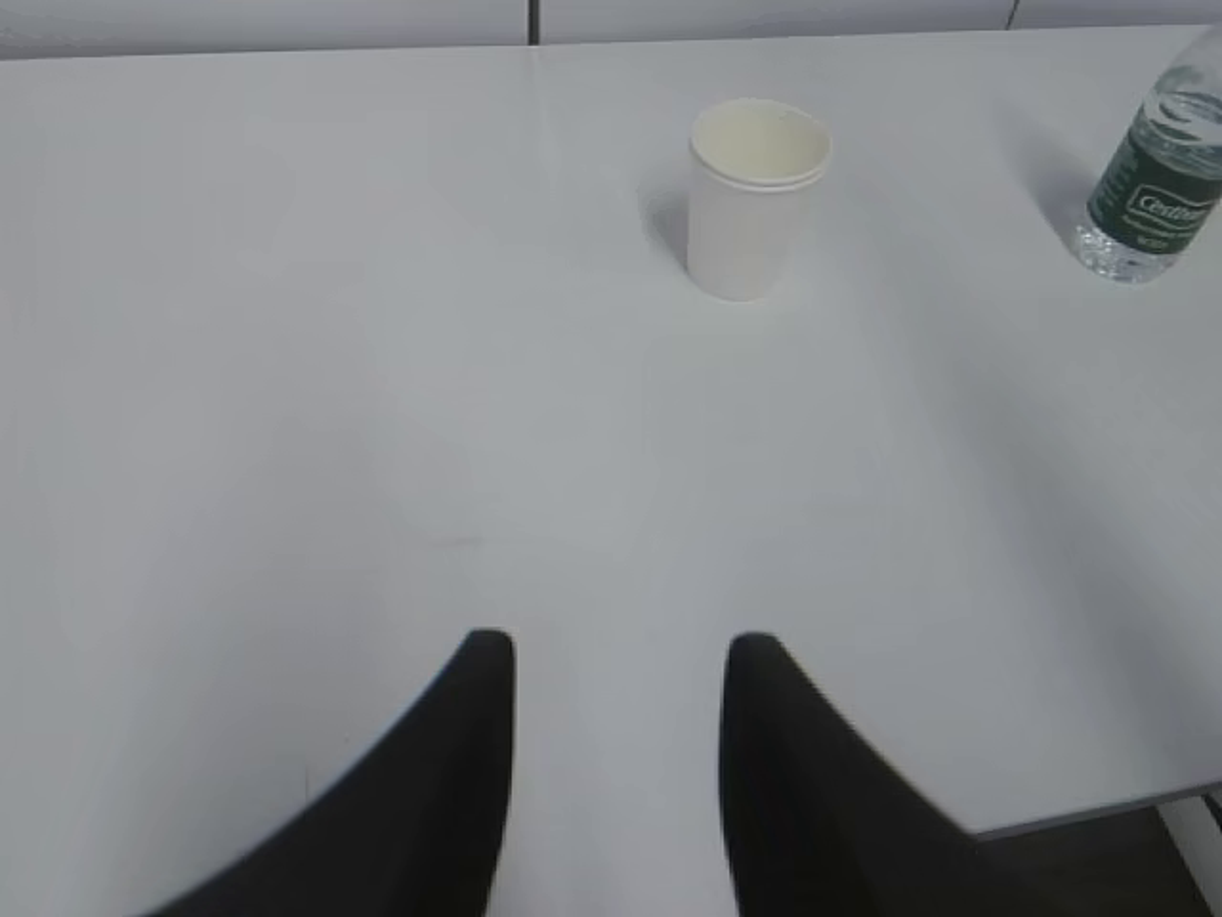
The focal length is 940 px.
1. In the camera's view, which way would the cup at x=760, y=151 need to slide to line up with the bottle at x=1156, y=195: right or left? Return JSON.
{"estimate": "right"}
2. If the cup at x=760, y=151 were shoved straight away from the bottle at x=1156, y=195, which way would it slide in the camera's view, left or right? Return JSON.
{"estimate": "left"}
